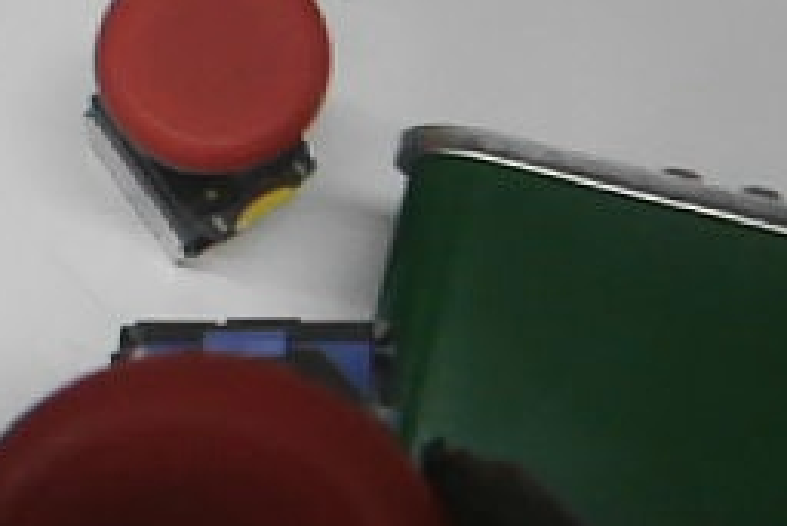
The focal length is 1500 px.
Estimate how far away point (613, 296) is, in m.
0.241
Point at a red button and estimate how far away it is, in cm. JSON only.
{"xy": [210, 41], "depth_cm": 24.2}
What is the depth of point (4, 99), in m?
0.315
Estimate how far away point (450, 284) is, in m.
0.241
